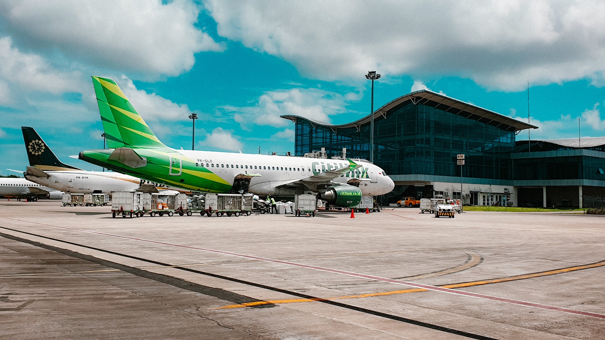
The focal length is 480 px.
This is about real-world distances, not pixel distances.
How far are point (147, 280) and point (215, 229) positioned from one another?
1254cm

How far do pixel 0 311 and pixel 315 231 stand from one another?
15116 millimetres

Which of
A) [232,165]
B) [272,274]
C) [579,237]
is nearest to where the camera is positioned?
[272,274]

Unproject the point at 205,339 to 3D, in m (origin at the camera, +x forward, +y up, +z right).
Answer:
(5.02, -1.74, -1.00)

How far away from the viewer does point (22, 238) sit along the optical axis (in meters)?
16.2

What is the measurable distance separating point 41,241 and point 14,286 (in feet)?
26.4

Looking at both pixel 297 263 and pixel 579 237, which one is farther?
pixel 579 237

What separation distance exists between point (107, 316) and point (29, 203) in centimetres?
6714

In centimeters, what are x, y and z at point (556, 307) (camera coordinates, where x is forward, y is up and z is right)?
(699, -197, 365)

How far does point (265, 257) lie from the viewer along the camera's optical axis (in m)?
12.0

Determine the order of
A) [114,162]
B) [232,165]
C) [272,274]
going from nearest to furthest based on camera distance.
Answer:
[272,274]
[114,162]
[232,165]

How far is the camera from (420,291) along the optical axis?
8.03 meters

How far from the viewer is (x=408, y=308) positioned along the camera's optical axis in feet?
22.1

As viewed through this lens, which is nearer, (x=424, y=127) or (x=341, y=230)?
(x=341, y=230)

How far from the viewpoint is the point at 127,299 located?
692 centimetres

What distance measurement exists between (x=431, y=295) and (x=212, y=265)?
4.83 m

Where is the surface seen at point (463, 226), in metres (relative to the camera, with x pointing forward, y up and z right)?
(25.95, -3.04, 8.61)

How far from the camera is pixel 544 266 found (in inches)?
440

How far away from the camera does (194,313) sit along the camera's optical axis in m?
6.17

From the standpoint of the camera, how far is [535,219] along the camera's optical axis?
3780cm

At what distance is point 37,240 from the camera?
15394mm

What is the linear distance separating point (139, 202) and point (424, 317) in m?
27.8

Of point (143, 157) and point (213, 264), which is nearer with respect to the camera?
point (213, 264)
